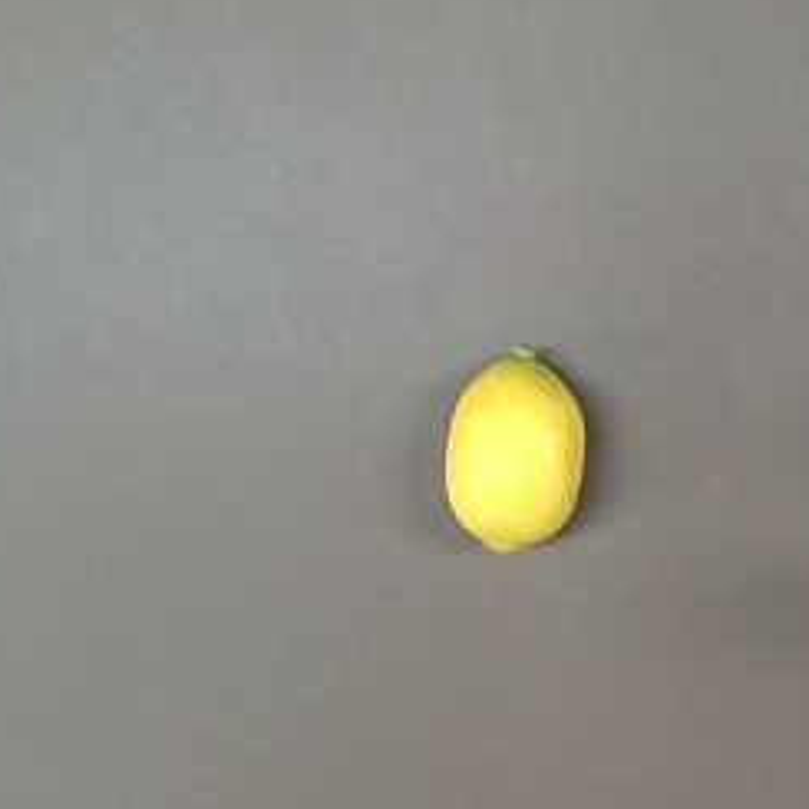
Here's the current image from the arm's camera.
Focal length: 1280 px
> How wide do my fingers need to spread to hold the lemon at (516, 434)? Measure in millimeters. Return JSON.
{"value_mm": 60}
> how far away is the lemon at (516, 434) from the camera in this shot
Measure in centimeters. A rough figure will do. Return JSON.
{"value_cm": 56}
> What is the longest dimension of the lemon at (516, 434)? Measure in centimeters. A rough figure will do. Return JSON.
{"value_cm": 9}
